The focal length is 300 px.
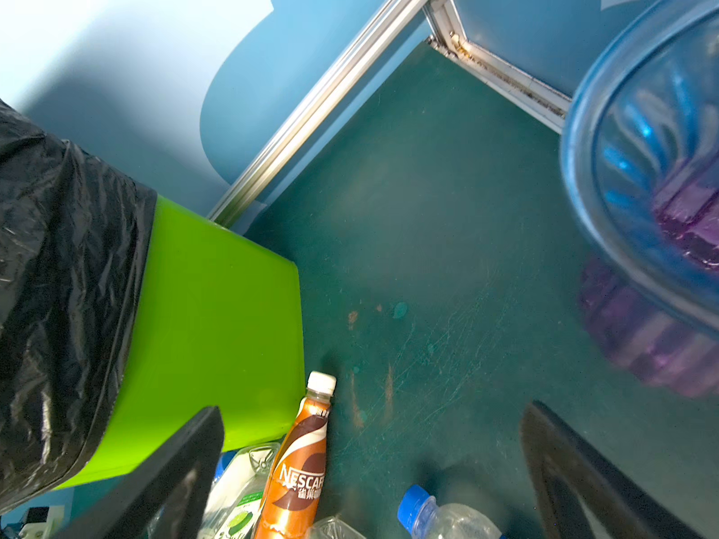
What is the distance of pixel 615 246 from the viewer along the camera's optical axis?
75mm

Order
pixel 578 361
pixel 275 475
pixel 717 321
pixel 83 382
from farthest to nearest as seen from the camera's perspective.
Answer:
pixel 275 475
pixel 578 361
pixel 83 382
pixel 717 321

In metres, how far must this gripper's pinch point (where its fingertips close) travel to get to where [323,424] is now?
0.281

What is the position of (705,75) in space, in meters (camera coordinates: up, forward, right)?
(0.055, 0.087, 0.105)

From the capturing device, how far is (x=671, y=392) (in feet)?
0.697

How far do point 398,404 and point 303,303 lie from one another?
196 mm

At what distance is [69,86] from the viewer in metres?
0.354

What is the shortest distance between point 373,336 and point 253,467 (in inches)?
7.58

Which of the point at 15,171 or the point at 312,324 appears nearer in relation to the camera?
the point at 15,171

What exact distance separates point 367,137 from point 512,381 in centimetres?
37.1

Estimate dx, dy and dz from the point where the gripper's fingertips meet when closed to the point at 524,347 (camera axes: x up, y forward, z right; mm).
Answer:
(-20, 175, 147)

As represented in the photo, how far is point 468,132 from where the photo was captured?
0.363 metres

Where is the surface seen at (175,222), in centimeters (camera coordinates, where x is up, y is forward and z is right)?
(4.8, 32.2, -19.6)

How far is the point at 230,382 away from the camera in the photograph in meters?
0.321

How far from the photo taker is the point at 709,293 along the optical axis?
0.219ft

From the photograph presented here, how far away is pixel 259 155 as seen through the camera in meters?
0.466

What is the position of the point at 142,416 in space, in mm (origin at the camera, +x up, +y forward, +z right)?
(-109, 250, -173)

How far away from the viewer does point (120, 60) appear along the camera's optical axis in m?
0.355

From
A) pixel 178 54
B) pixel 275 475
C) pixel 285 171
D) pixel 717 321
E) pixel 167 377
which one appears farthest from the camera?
pixel 285 171

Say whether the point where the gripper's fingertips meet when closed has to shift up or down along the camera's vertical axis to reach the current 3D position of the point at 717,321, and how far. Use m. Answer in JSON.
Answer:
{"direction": "up", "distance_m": 0.034}

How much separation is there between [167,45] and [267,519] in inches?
20.22

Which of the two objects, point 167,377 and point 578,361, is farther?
point 167,377

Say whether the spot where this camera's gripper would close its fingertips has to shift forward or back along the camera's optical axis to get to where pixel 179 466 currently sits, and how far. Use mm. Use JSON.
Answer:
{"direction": "back", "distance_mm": 23}

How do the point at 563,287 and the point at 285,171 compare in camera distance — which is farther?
the point at 285,171

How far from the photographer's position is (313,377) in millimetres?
366

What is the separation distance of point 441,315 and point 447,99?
27.1 centimetres

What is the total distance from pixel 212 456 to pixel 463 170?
35.0 centimetres
